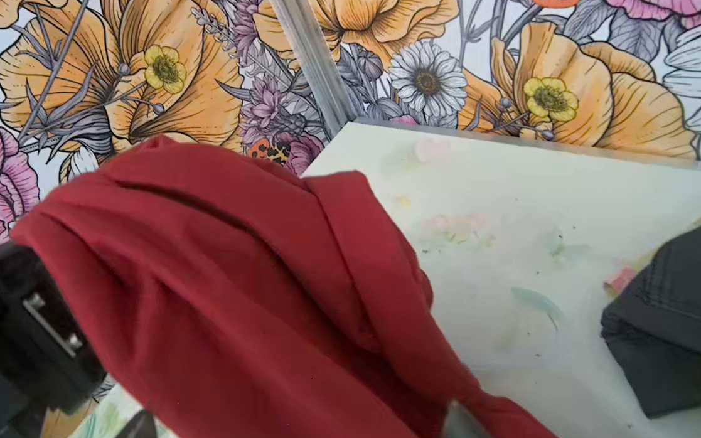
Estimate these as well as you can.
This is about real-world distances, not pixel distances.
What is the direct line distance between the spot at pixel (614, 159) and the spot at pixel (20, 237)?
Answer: 21.3 in
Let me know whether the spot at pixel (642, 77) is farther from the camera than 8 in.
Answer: yes
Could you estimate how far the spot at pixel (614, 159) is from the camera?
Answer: 19.5 in
